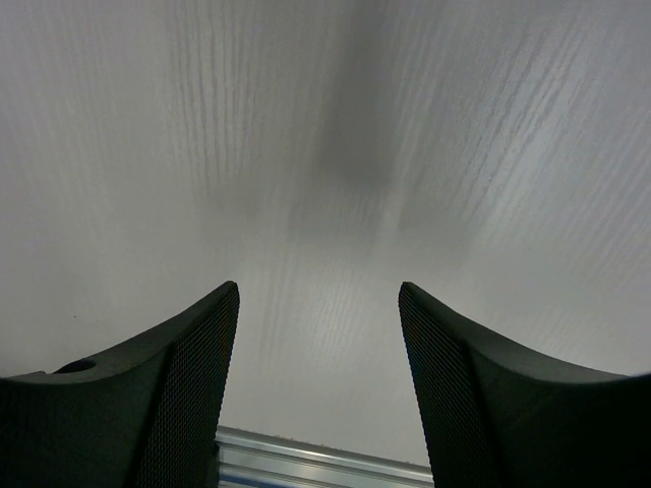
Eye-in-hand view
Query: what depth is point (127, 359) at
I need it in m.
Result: 0.081 m.
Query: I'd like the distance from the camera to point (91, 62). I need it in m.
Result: It's roughly 0.144 m from the lens.
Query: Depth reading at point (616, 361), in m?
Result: Point (616, 361) sits about 0.197 m away.
